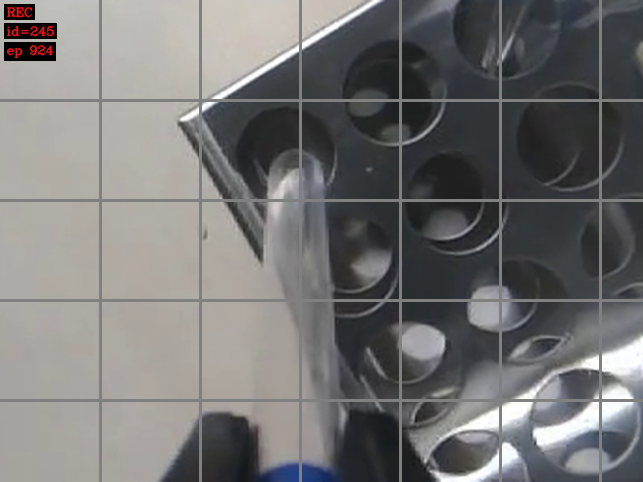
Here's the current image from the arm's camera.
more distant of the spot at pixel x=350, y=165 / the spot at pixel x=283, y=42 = the spot at pixel x=283, y=42
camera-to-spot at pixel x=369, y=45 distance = 7.3 in
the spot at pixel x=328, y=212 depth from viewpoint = 7.4 in
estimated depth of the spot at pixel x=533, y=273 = 7.5 in
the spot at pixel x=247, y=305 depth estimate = 10.9 in
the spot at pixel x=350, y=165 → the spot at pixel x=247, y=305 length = 3.9 in
